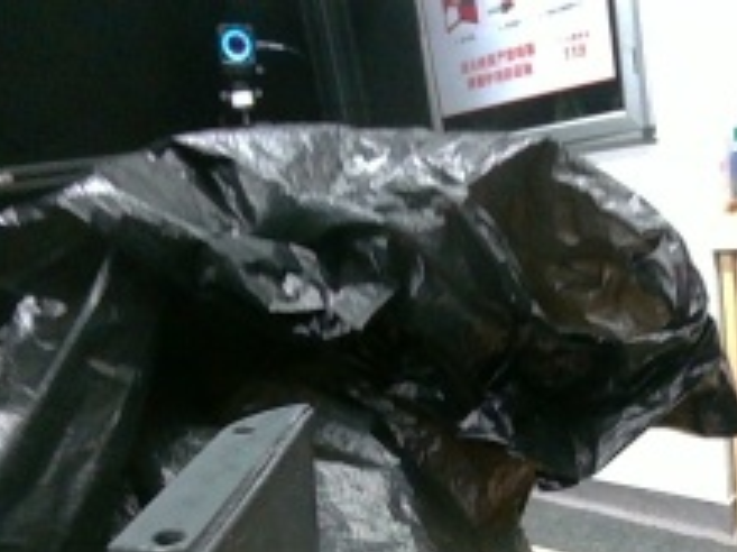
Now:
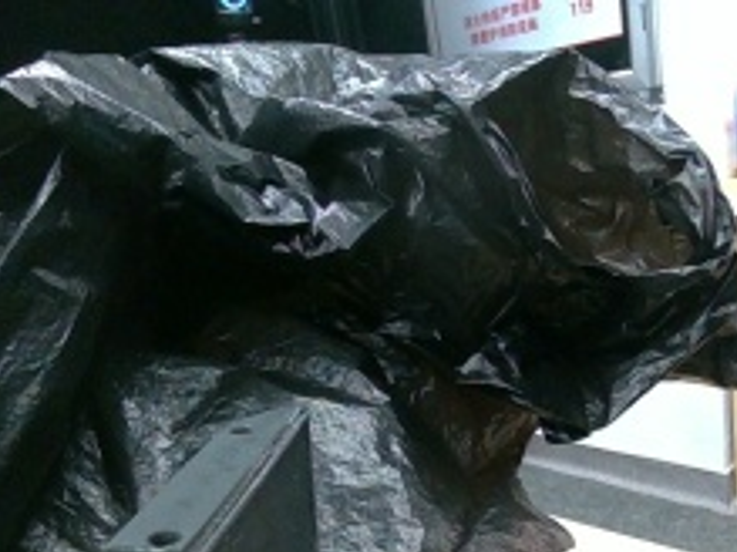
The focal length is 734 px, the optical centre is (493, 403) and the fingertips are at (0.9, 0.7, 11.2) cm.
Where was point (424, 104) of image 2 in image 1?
[421, 198]
